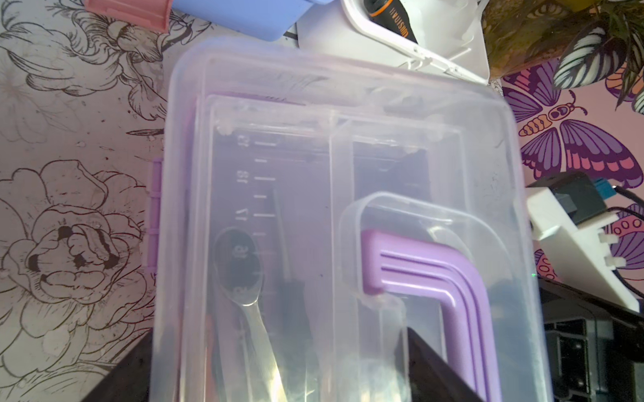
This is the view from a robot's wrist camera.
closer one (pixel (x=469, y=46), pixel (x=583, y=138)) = pixel (x=469, y=46)
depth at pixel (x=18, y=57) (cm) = 12.7
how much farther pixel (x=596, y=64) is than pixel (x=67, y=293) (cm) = 23.5
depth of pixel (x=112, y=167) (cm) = 15.3
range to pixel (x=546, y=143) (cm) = 61.9
